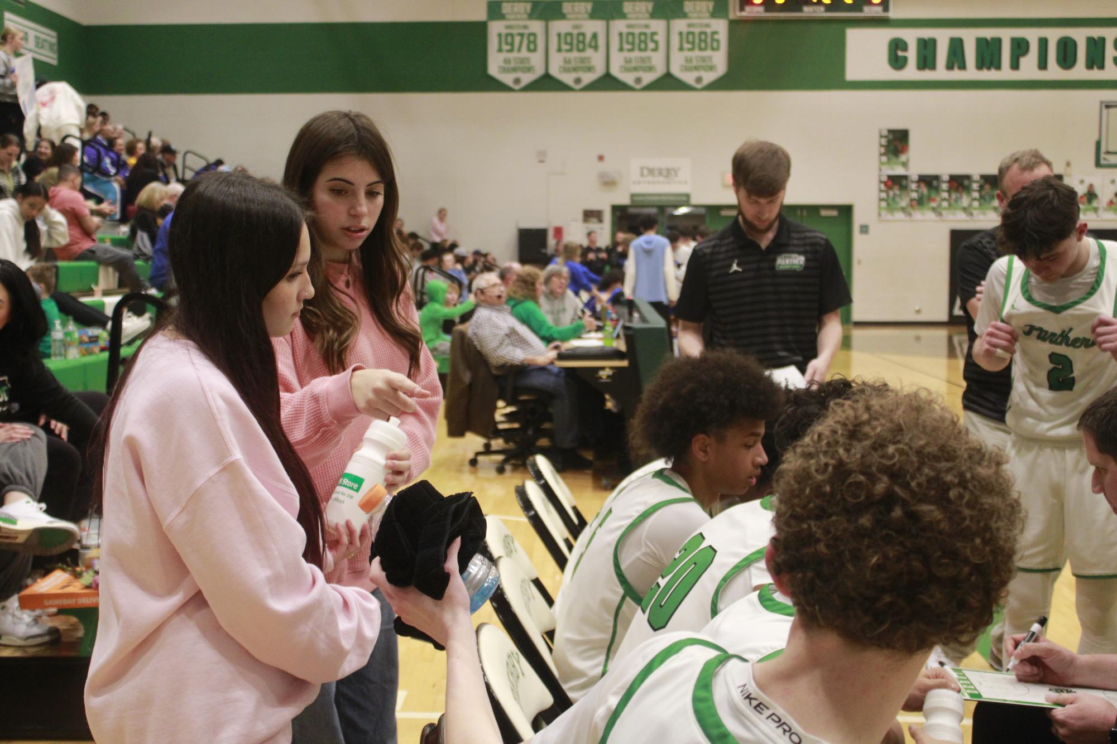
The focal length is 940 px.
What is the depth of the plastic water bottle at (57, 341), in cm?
602.3
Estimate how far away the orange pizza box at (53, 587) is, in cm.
315.4
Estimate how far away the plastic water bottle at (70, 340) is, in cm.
618.0
